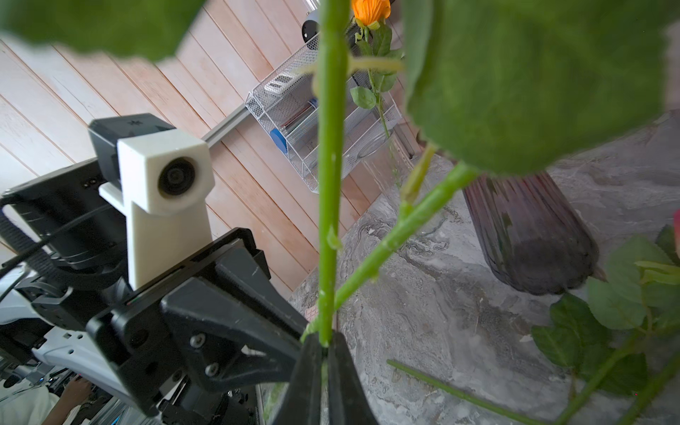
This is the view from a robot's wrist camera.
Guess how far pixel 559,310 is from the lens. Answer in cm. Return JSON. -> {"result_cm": 24.5}
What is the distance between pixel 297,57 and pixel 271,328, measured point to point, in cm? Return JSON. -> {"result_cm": 64.1}
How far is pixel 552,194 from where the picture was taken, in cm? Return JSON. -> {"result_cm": 22.5}
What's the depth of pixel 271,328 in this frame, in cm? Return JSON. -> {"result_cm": 11.1}
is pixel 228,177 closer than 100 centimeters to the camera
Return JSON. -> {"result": true}
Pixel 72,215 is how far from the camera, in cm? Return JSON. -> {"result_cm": 15.8}
